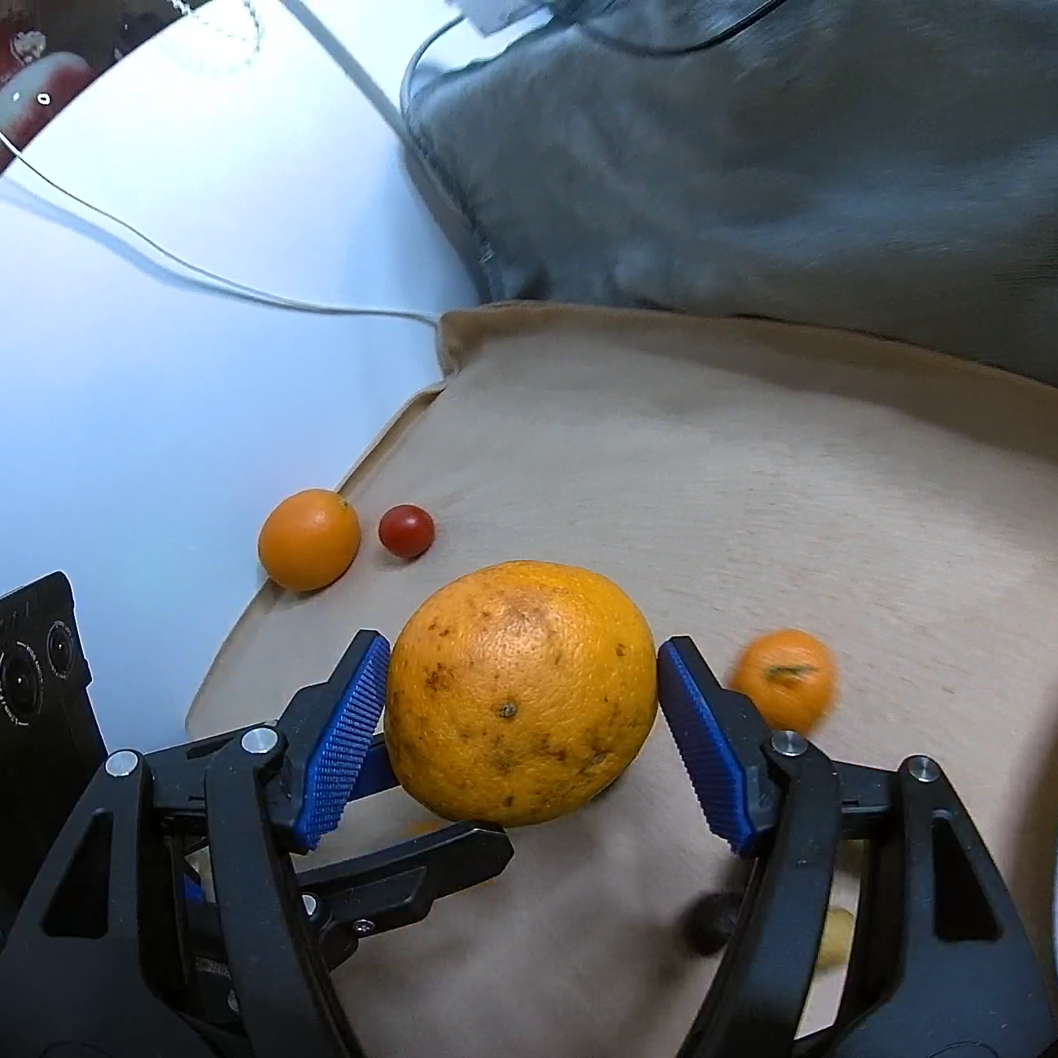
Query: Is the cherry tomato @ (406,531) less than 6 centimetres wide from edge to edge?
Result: yes
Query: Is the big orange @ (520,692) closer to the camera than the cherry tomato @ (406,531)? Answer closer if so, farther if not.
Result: closer
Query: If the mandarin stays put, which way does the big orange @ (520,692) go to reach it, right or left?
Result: right
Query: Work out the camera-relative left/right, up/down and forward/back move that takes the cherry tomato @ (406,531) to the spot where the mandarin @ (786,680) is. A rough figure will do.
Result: 15 centimetres to the right, then 4 centimetres down, then 15 centimetres back
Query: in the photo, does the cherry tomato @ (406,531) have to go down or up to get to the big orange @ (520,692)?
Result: down
